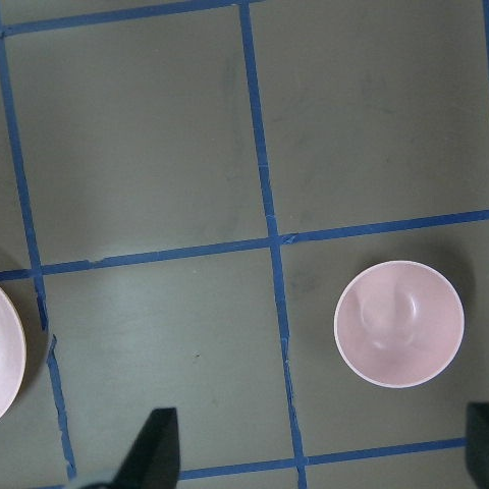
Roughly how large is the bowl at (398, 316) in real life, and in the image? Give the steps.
Actual size ~ 12.1 cm
Edges: (334, 324), (464, 324)
Size in pixels = 464 - 334 = 130 px
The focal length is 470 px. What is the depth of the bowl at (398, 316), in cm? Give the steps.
Depth = focal length * actual size / size in pixels = 470 * 12.1 / 130 = 43.7 cm
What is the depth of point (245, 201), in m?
0.476
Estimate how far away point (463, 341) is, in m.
0.494
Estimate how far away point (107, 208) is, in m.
0.476
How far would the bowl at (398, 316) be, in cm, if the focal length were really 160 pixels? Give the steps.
Depth = focal length * actual size / size in pixels = 160 * 12.1 / 130 = 14.9 cm
